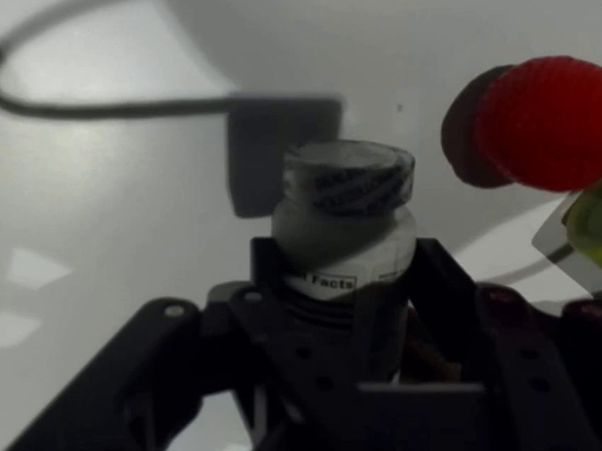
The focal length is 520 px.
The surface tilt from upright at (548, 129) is 52 deg.
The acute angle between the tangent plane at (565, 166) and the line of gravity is 58 deg.
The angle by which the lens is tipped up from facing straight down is 26 deg.
